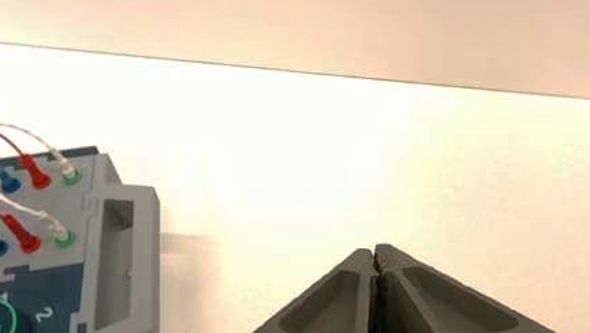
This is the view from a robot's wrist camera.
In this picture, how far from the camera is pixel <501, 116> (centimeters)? 59.2 cm.
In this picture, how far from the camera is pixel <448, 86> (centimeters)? 62.6 cm.
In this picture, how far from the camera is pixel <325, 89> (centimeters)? 63.5 cm.
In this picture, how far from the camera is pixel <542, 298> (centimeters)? 45.9 cm.
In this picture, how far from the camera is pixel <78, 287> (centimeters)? 40.2 cm.
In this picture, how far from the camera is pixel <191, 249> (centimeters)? 51.7 cm.
